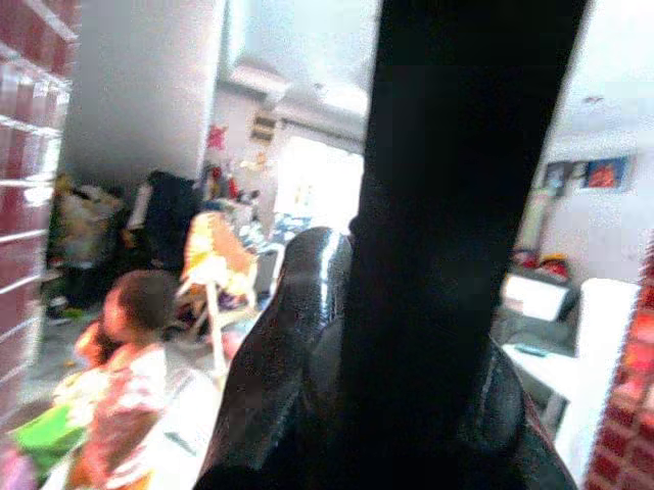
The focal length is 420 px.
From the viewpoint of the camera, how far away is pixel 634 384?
63.0cm

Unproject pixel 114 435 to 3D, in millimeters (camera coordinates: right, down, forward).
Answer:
(-495, 437, 947)

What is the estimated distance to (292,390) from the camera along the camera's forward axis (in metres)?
0.065

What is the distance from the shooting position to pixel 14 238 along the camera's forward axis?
1.310ft

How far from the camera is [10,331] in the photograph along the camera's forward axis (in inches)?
16.87

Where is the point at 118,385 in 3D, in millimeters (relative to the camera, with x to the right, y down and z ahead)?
(-513, 339, 996)

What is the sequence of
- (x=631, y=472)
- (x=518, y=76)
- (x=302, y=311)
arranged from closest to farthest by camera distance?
(x=518, y=76) < (x=302, y=311) < (x=631, y=472)

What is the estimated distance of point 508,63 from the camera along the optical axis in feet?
0.163

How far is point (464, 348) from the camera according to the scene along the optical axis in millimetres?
59

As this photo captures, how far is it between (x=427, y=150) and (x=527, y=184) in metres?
0.014

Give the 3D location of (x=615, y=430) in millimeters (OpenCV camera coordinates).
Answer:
(445, 290, 648)

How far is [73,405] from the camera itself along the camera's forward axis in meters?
1.010

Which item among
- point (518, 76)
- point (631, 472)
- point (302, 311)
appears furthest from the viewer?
point (631, 472)

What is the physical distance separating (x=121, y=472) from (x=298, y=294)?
1121 millimetres

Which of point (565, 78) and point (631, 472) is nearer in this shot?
point (565, 78)

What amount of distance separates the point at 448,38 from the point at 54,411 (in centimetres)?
121.7

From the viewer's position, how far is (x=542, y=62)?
1.96 inches

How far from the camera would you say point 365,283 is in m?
0.060

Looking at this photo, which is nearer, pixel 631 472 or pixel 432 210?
pixel 432 210

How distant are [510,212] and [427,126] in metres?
0.016

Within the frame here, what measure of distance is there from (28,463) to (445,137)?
109.6cm
